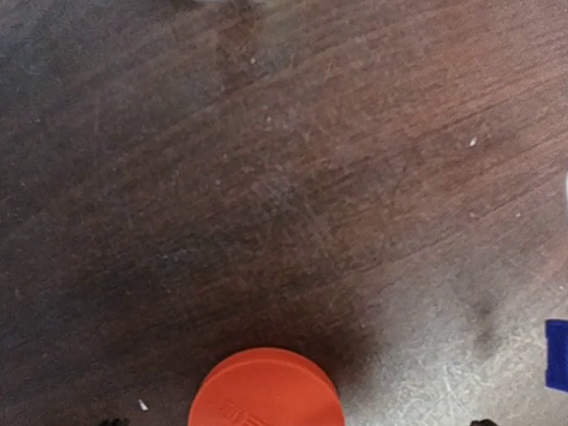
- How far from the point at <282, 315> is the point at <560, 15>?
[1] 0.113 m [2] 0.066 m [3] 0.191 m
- [3]
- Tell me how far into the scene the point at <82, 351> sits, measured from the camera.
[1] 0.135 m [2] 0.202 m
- [1]
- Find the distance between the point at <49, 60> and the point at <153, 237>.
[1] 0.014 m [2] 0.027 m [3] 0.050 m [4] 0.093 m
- [4]
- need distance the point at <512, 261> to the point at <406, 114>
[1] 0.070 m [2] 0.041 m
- [1]
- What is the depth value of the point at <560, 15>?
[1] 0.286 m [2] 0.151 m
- [2]
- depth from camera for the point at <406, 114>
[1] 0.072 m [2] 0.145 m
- [2]
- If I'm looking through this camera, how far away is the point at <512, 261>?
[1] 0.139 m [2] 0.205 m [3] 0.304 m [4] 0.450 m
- [1]
